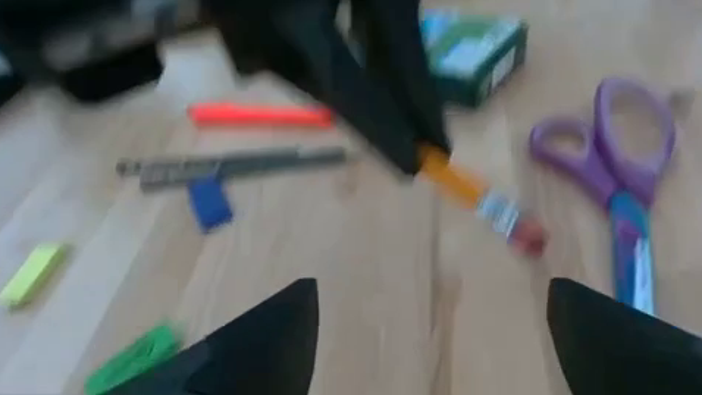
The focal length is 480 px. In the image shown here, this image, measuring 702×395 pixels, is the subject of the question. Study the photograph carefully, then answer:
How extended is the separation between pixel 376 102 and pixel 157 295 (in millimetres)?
198

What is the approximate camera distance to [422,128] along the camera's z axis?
0.461ft

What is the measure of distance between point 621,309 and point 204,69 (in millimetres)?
472

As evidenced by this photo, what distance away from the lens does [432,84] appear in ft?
0.462

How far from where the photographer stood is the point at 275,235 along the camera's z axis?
0.928ft

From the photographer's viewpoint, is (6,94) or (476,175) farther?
(6,94)

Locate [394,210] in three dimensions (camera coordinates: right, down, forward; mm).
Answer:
(25, 8, 269)

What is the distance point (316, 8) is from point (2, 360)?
0.269m

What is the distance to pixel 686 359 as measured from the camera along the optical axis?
0.062 m

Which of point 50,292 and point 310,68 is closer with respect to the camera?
point 310,68

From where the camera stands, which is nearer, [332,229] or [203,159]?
[332,229]

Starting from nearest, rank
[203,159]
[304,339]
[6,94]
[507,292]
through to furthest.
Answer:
[304,339] → [507,292] → [203,159] → [6,94]

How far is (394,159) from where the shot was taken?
0.465 ft

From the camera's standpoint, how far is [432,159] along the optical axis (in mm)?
136

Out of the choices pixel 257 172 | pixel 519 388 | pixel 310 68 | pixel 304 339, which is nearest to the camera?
pixel 304 339

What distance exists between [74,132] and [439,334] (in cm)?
41.2

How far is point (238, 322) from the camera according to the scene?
0.085 metres

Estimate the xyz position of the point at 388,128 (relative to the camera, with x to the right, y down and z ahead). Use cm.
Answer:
(1.1, -2.0, 13.8)

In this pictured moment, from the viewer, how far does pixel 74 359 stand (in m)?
0.259

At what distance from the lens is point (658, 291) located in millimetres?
187

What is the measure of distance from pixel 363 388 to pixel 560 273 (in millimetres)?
102

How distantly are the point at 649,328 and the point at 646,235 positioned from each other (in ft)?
0.498

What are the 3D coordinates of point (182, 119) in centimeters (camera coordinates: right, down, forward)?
(-14.3, -6.6, 42.5)
